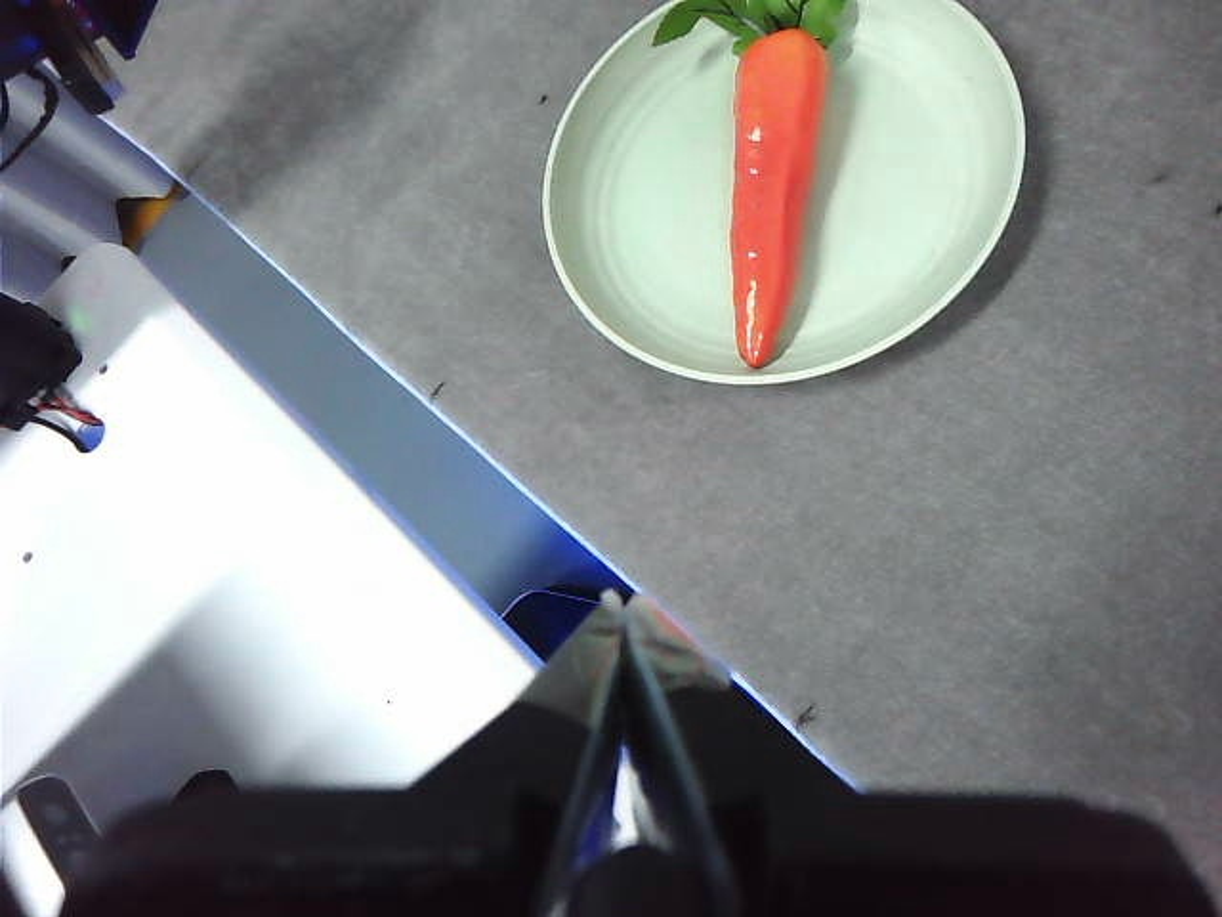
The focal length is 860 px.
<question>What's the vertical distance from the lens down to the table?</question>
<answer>It's 34.0cm up.</answer>
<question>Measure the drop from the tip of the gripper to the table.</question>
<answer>The tips are 21.0cm up.</answer>
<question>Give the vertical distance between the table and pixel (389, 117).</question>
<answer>Its height is 0.0cm.</answer>
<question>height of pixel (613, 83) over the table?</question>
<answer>It's 2.0cm up.</answer>
